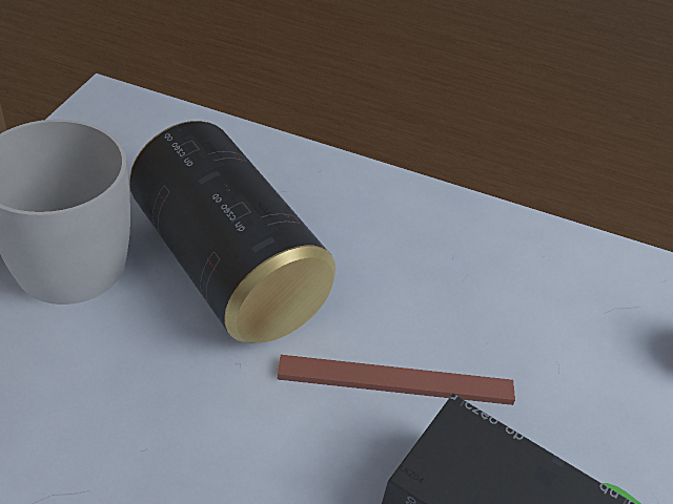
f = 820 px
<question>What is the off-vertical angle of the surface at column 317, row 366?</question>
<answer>90 deg</answer>
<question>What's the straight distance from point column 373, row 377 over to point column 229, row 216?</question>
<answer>0.111 m</answer>
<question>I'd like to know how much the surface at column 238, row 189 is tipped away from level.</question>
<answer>4 deg</answer>
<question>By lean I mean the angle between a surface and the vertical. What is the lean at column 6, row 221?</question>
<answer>1 deg</answer>
